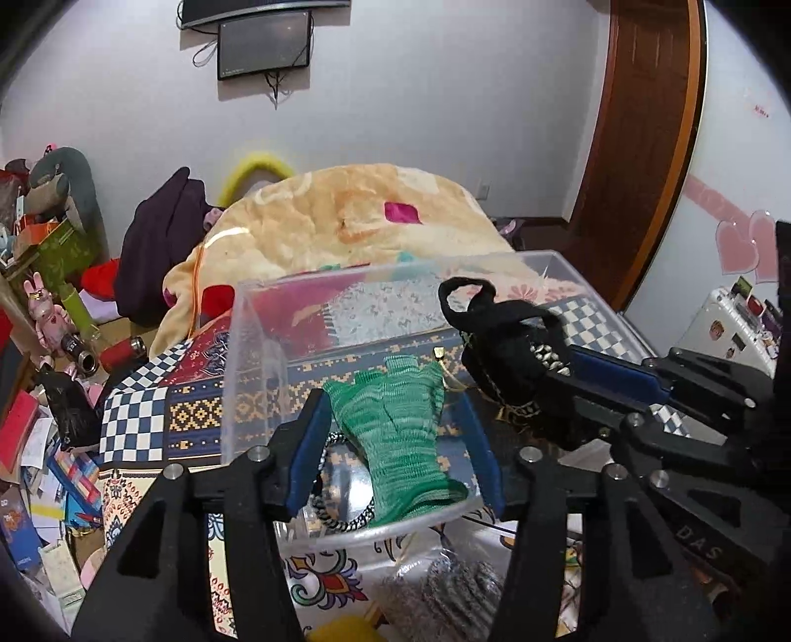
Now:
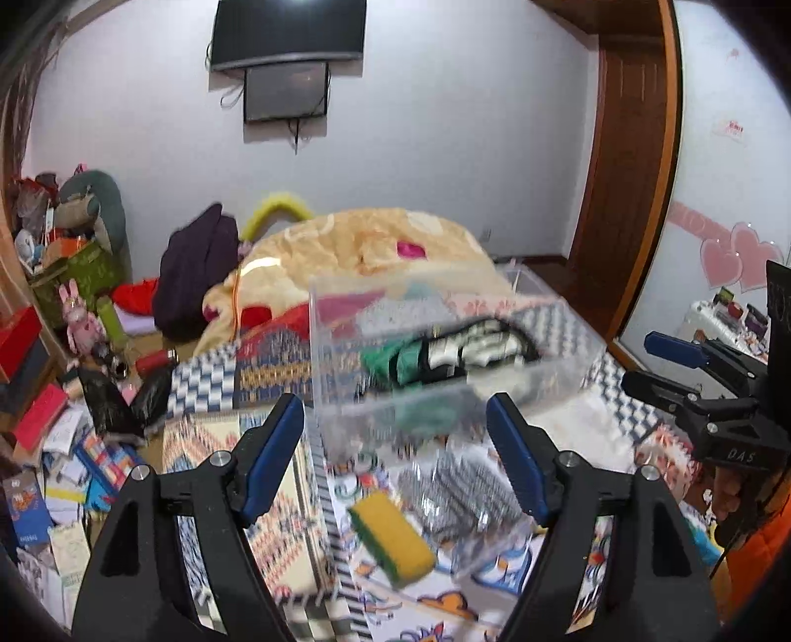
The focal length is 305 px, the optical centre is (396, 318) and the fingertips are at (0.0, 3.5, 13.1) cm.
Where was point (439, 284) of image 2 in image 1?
[435, 256]
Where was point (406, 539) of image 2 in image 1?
out of view
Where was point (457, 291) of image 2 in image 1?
[459, 267]
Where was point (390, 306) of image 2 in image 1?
[373, 289]
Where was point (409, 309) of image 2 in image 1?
[396, 293]
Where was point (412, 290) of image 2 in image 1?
[400, 267]
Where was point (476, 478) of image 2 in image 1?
[479, 595]
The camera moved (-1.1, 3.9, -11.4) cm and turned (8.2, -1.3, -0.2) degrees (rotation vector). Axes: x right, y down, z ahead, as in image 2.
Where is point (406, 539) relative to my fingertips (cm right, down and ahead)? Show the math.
In image 1: out of view, so can't triangulate
Depth by eye ≈ 14.6 cm
Right of the camera ≈ 0.6 cm
Down from the camera ≈ 13.1 cm
Offset = (right, down, depth) − fingertips = (0.6, 13.1, 14.6) − (0.0, 3.5, 13.1) = (0.6, 9.6, 1.5) cm
Would closing now pinch that exact spot? no
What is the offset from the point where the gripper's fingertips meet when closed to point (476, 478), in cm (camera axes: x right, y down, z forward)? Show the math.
In image 1: (479, 595)
Lens distortion: too large to triangulate
Depth by eye ≈ 19.0 cm
Right of the camera ≈ 5.7 cm
Down from the camera ≈ 11.4 cm
Offset = (right, down, depth) − fingertips = (5.7, 11.4, 19.0) − (0.0, 3.5, 13.1) = (5.7, 7.9, 5.9) cm
Would closing now pinch that exact spot? no
